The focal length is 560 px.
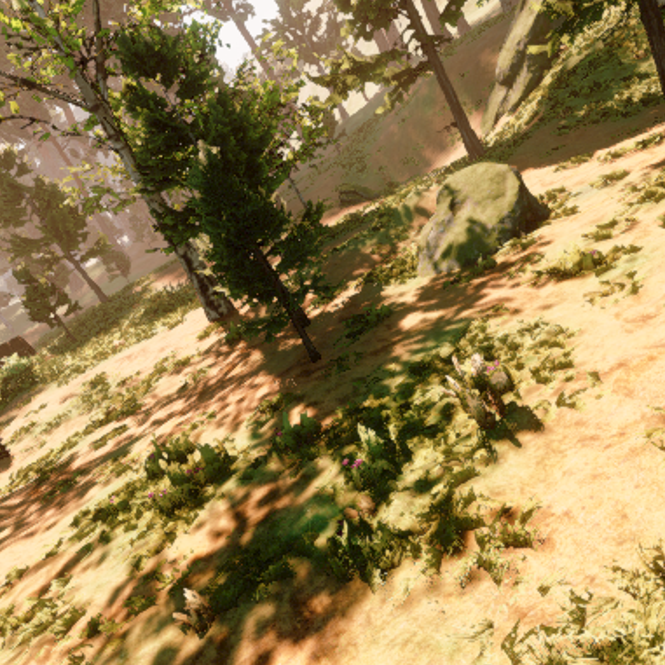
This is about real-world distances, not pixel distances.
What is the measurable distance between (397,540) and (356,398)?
3173mm

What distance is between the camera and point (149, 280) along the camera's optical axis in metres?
30.7

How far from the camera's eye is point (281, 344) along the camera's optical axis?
12.1 meters

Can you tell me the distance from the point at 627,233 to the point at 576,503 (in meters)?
5.53

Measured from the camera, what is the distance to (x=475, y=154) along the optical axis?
21.2m

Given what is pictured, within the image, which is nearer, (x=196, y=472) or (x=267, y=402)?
(x=196, y=472)

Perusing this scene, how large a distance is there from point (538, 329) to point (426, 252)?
5.42m

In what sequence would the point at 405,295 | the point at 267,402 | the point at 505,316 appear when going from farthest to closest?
the point at 405,295
the point at 267,402
the point at 505,316

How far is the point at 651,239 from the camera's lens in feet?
23.2

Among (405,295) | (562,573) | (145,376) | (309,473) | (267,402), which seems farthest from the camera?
(145,376)

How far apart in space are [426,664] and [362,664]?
18.7 inches

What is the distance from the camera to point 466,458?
188 inches

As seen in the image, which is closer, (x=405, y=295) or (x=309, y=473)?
(x=309, y=473)

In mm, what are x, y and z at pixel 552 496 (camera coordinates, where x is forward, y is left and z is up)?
(3861, -1633, -1219)

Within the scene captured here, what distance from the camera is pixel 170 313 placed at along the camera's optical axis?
894 inches

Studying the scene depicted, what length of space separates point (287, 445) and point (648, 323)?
4434 millimetres

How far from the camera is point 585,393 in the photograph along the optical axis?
4.76m

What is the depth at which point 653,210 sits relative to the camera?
8022 mm

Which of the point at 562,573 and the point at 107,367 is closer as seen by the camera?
the point at 562,573

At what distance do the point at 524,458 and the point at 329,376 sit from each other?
4.53m

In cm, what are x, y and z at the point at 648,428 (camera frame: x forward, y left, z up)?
(393, -242, -74)

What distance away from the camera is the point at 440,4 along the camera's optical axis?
2117 inches

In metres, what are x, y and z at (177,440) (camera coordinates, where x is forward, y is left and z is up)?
(8.92, 2.30, -1.70)
